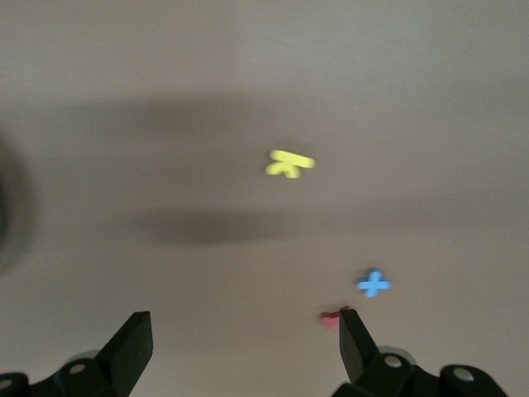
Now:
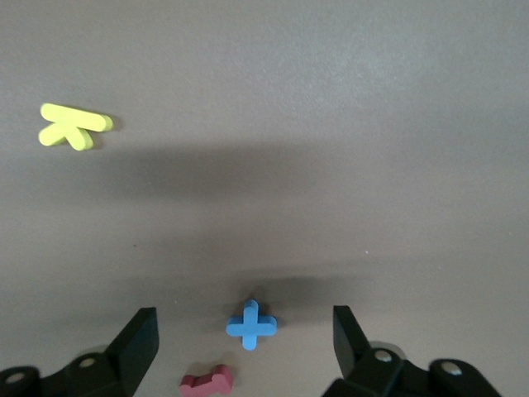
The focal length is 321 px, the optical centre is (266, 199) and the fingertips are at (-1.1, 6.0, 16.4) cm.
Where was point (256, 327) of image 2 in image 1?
[377, 283]
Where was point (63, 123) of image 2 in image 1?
[283, 162]
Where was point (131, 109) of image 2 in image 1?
[325, 153]
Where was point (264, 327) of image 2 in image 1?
[382, 283]
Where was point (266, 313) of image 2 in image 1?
[383, 276]
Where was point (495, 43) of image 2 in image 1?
out of view
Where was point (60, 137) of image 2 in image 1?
[280, 170]
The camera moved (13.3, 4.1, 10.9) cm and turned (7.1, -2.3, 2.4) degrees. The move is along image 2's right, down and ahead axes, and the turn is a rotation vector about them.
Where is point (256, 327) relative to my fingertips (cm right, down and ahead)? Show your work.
In image 1: (377, 283)
Lens distortion: small
With the camera's turn undone = (377, 283) rotated by (-7.1, 2.3, -2.4) degrees = (401, 323)
Shift in x = 401 − 256 = 145 px
Pixels from centre = 401 − 266 = 135 px
Depth = (focal length × move right − pixels from centre × move ahead) ÷ shift = (321 × 13.3 − 135 × 10.9) ÷ 145 = (4269.3 − 1471.5) ÷ 145 = 2797.8 ÷ 145 = 19.3 cm
Right of the camera = (x − centre x) × depth ÷ focal length = (256 − 266) × 19.3 ÷ 321 = -0.6 cm
Down from the camera = (y − centre y) × depth ÷ focal length = (327 − 199) × 19.3 ÷ 321 = 7.7 cm
From the fingertips = (right, down, depth) − fingertips = (-0.6, 7.7, 19.3) − (-1.1, 6.0, 16.4) = (0.5, 1.7, 2.9) cm
Between the fingers? no
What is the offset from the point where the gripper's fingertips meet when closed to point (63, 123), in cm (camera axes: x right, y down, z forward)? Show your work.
In image 1: (283, 162)
Lens distortion: small
With the camera's turn undone = (283, 162) rotated by (-7.1, 2.3, -2.4) degrees = (295, 201)
Shift in x = 295 − 63 = 232 px
Pixels from centre = 295 − 266 = 29 px
Depth = (focal length × move right − pixels from centre × move ahead) ÷ shift = (321 × 13.3 − 29 × 10.9) ÷ 232 = (4269.3 − 316.1) ÷ 232 = 3953.2 ÷ 232 = 17.0 cm
Right of the camera ≈ -10.9 cm
Down from the camera ≈ -4.1 cm
From the fingertips = (right, down, depth) − fingertips = (-10.9, -4.1, 17.0) − (-1.1, 6.0, 16.4) = (-9.8, -10.1, 0.6) cm
Between the fingers? no
